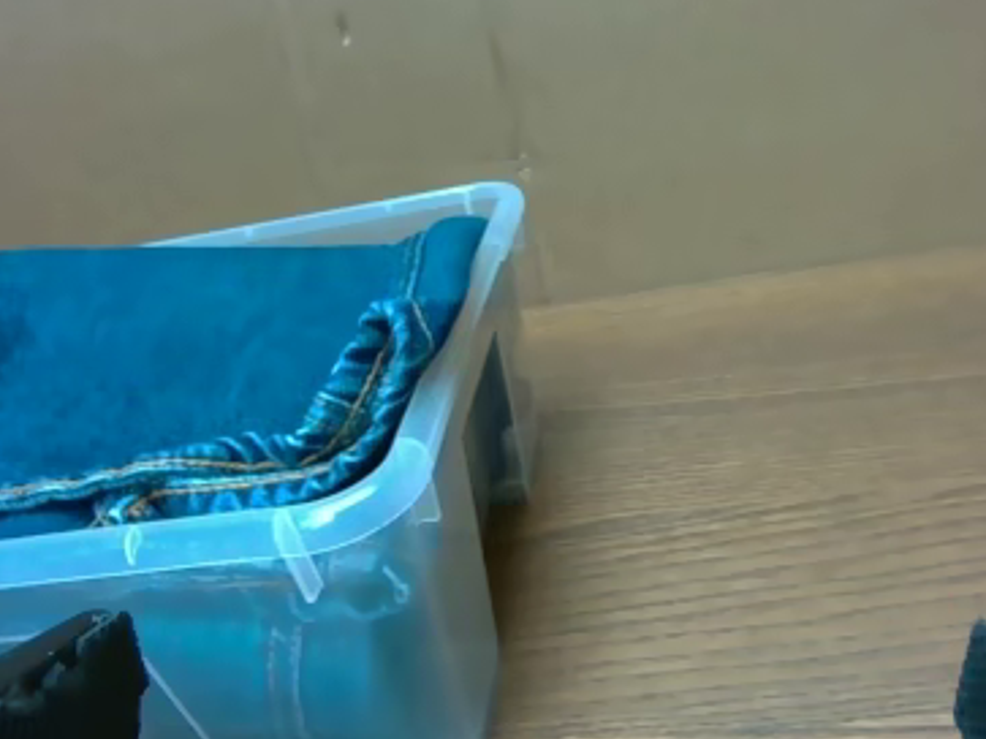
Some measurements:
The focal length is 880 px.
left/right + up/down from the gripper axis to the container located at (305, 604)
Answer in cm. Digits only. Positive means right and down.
(-6.6, 9.3)
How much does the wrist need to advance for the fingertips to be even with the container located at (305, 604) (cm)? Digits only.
11.4
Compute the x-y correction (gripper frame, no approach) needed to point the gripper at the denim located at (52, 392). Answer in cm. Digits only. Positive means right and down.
(-20.1, 9.5)
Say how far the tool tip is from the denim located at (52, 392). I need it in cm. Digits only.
32.7
